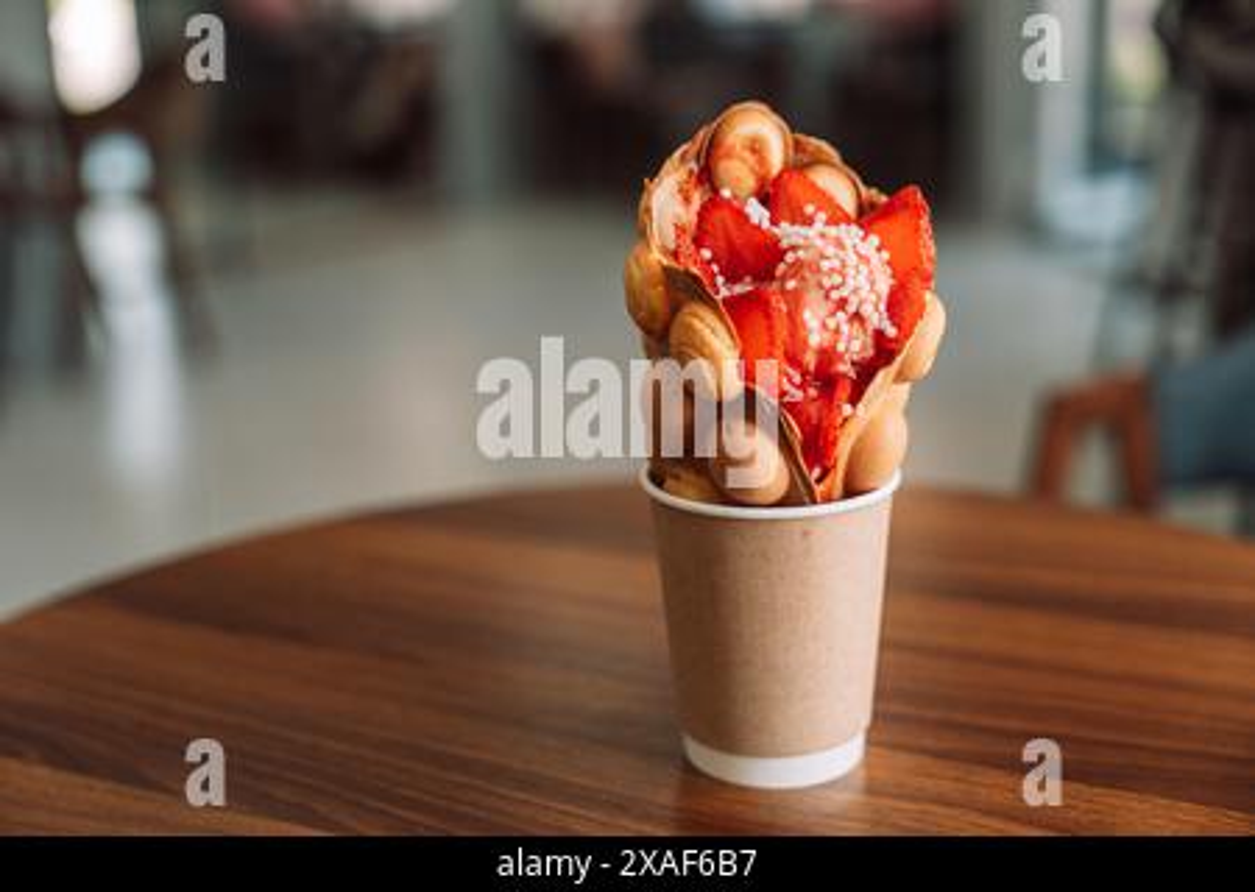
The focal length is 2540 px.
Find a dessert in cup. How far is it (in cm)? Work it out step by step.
Location: (776, 433)
Endpoints: (776, 115), (776, 784)
Apparent size = 784 − 115 = 669 px
Real size ≈ 21.9 cm
Depth = focal length × real size ÷ apparent size = 2540 × 21.9 ÷ 669 = 83.1 cm
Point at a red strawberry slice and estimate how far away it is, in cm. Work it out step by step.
Location: (904, 257)
Endpoints: (904, 190), (904, 344)
Apparent size = 344 − 190 = 154 px
Real size ≈ 5.0 cm
Depth = focal length × real size ÷ apparent size = 2540 × 5.0 ÷ 154 = 82.5 cm
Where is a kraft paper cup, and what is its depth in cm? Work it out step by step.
Location: (773, 631)
Endpoints: (771, 508), (779, 787)
Apparent size = √((779 − 771)² + (787 − 508)²) = 279 px
Real size ≈ 9.4 cm
Depth = focal length × real size ÷ apparent size = 2540 × 9.4 ÷ 279 = 85.6 cm
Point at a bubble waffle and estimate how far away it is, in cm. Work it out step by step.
Location: (785, 305)
Endpoints: (743, 104), (818, 500)
Apparent size = √((818 − 743)² + (500 − 104)²) = 403 px
Real size ≈ 13.1 cm
Depth = focal length × real size ÷ apparent size = 2540 × 13.1 ÷ 403 = 82.6 cm
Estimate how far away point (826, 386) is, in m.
0.827
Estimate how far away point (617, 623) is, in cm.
101.3
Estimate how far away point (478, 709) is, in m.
0.932
